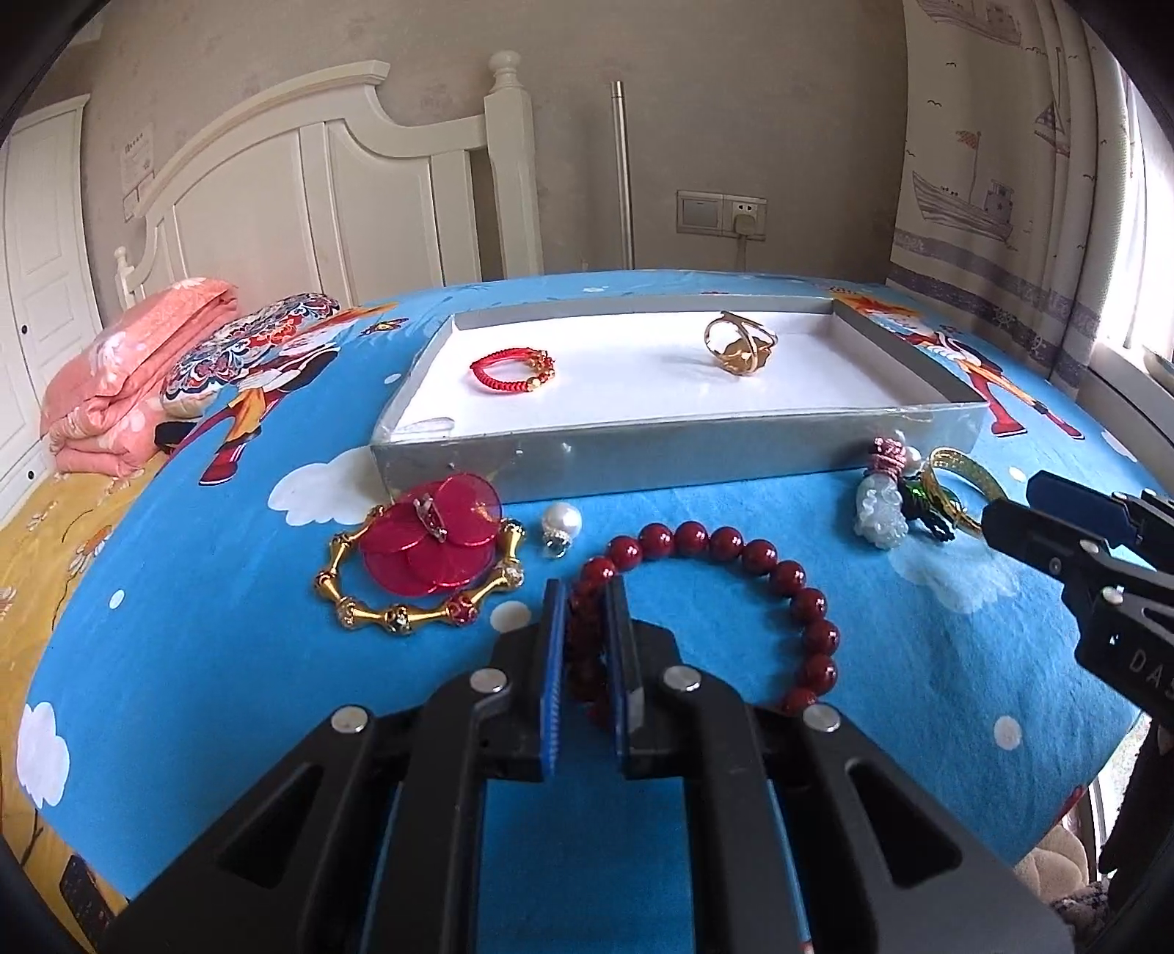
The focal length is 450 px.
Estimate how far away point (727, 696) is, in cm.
7.2
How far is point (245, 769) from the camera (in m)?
0.083
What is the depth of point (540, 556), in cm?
15.1
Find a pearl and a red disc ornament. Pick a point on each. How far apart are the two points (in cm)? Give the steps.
Pearl: pixel (560, 518), depth ≈ 15.1 cm
Red disc ornament: pixel (434, 538), depth ≈ 13.3 cm
Difference in the image plane ≈ 3.8 cm
Depth difference = 15.1 − 13.3 = 1.8 cm
Total distance = √(difference in the image plane² + depth difference²) = √(3.8² + 1.8²) = 4.2 cm
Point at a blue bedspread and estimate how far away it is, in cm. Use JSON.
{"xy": [952, 617], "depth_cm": 11.1}
